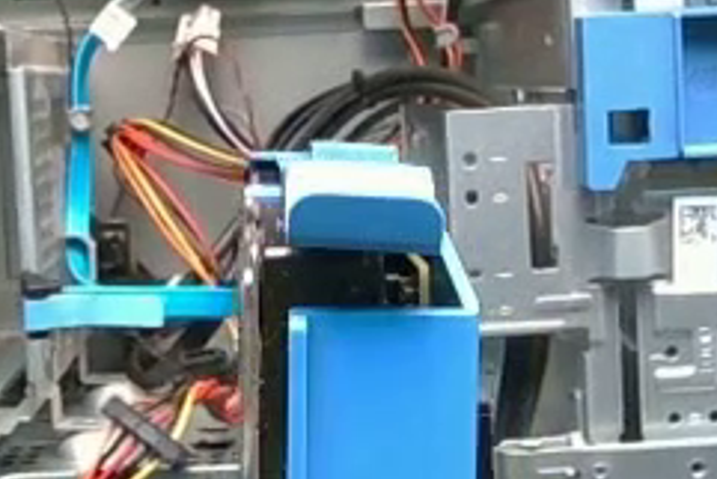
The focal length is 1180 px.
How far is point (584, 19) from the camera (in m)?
0.299
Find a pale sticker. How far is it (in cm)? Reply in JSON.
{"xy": [694, 215], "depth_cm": 30.9}
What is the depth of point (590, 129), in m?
0.300
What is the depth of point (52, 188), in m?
0.367
